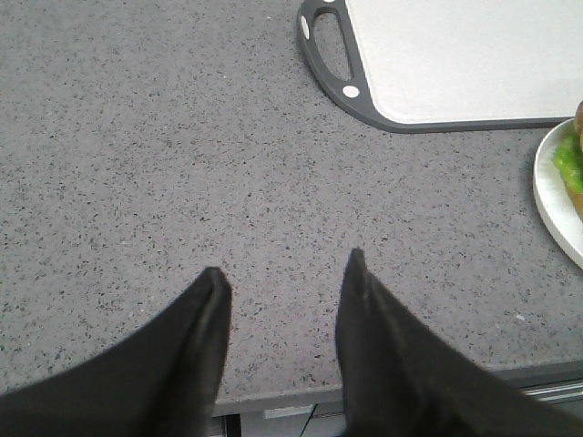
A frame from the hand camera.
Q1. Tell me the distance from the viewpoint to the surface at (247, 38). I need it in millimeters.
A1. around 459mm

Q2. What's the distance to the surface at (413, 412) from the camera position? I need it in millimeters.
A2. around 72mm

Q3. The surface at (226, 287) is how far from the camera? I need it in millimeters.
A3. around 110mm

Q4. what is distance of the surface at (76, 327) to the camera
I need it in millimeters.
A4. around 285mm

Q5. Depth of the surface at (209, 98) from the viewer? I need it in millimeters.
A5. around 408mm

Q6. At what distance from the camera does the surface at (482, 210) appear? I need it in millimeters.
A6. around 350mm

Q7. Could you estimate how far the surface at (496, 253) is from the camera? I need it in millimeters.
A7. around 329mm

